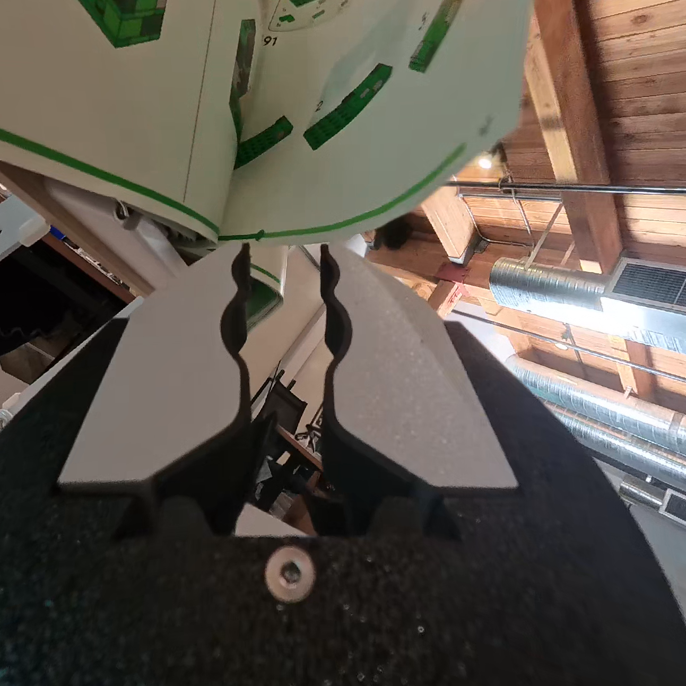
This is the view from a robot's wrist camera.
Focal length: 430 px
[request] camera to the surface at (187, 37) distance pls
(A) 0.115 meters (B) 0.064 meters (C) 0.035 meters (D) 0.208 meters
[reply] (A) 0.115 meters
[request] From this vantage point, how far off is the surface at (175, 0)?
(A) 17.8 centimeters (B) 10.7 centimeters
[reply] (B) 10.7 centimeters
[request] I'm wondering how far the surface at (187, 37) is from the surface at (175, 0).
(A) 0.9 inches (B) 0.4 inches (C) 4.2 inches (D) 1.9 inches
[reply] (B) 0.4 inches
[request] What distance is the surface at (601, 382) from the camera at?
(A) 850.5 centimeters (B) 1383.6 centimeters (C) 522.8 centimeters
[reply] (C) 522.8 centimeters
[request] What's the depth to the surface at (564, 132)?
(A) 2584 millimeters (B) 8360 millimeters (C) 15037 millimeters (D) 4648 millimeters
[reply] (A) 2584 millimeters
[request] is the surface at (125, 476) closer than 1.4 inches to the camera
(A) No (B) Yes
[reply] (A) No
